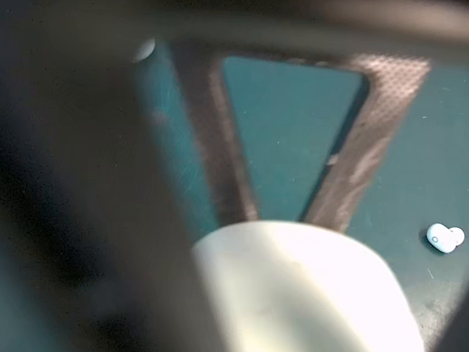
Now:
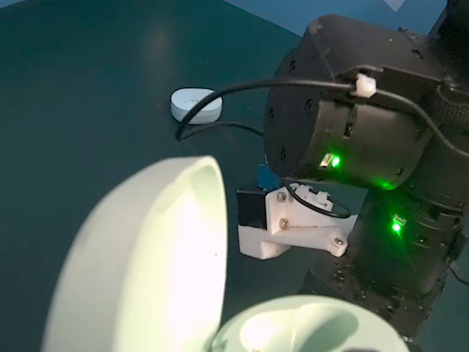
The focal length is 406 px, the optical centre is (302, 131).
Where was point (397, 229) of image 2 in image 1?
moved
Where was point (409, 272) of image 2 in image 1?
moved
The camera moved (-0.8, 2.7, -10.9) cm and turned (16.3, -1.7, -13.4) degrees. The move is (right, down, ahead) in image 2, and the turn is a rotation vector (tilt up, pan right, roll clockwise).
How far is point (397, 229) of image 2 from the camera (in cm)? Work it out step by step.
Same point in image 1: it moved, so can't triangulate
Depth by eye ~ 22.1 cm
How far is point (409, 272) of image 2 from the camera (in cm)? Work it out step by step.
Same point in image 1: it moved, so can't triangulate
Depth by eye ~ 22.6 cm
